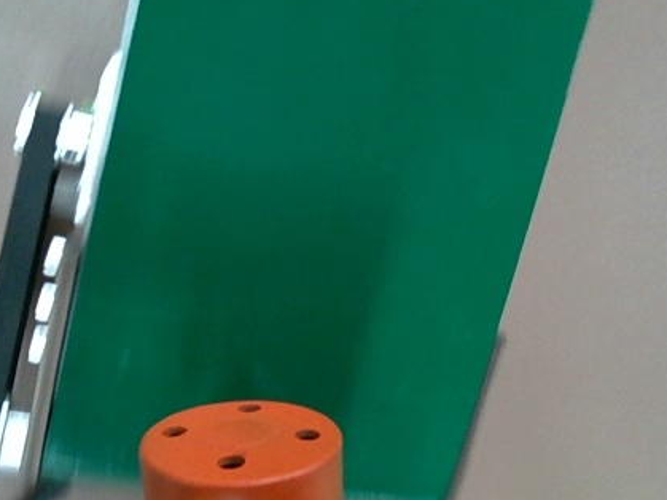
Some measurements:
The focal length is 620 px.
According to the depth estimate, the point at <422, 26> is 20.7 cm from the camera.
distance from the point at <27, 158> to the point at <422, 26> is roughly 13.6 cm
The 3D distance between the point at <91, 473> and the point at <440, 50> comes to 18.0 cm.
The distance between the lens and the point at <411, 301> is 21.8 cm.
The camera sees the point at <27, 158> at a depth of 20.0 cm.
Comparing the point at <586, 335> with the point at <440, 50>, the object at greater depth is the point at <586, 335>.
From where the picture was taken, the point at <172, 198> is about 18.8 cm away.
